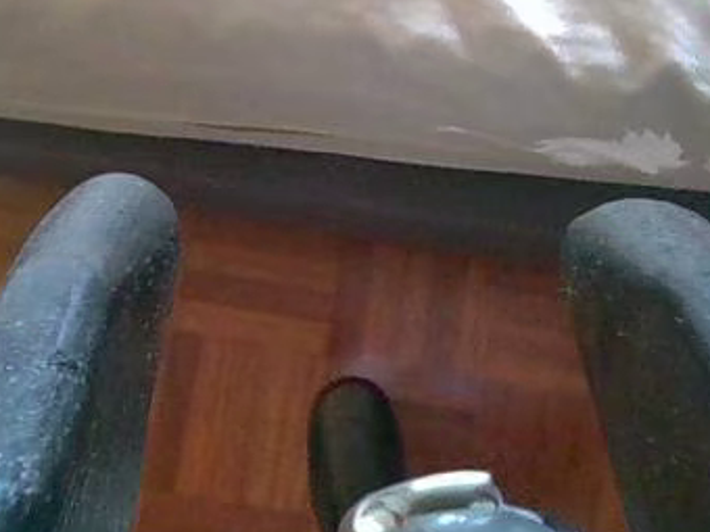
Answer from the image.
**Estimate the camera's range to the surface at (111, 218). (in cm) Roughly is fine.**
8 cm, roughly.

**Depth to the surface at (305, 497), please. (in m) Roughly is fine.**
Close to 0.69 m.

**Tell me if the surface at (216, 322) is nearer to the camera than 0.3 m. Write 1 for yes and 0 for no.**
0

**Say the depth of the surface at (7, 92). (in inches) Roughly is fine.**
It's about 13 in away.

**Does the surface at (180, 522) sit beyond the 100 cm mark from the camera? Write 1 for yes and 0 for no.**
0

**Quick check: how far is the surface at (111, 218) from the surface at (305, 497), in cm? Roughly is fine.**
Approximately 64 cm.

